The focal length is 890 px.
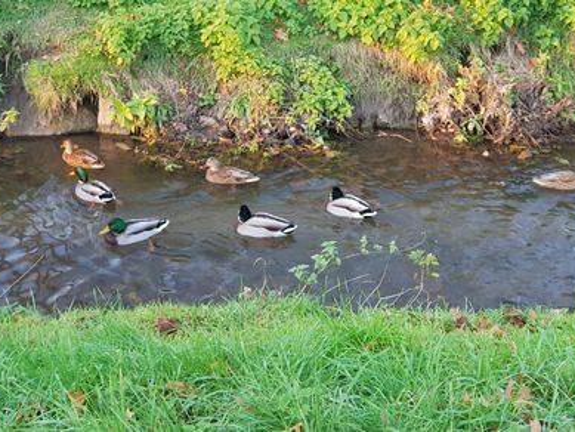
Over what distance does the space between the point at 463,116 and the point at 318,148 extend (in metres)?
2.13

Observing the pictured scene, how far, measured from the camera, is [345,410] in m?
3.85

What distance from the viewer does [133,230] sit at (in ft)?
31.7

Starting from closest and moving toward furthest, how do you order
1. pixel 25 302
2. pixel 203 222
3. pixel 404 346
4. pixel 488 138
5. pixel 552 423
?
pixel 552 423 < pixel 404 346 < pixel 25 302 < pixel 203 222 < pixel 488 138

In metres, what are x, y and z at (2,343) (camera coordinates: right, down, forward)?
(-1.61, 0.72, 5.07)

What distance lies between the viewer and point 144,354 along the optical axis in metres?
4.61

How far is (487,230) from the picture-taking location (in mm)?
9701

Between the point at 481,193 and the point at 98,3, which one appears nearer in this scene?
the point at 481,193

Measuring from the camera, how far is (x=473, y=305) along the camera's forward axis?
8.07 meters

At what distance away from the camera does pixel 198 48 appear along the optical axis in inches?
497

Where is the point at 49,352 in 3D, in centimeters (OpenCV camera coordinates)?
(-126, 72, 474)

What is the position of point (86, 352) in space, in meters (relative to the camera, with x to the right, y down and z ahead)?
(-1.06, 0.72, 4.74)

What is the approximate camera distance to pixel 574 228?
9712mm

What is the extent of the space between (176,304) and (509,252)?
11.5 ft

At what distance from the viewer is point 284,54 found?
501 inches

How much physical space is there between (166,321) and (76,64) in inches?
259

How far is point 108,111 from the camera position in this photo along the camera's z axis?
12695 mm

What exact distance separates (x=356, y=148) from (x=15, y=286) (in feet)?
17.3

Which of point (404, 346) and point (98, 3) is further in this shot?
point (98, 3)

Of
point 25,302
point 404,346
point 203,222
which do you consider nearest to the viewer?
point 404,346

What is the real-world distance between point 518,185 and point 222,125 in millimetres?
4191

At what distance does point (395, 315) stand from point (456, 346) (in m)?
1.48

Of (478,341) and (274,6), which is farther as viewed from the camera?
(274,6)
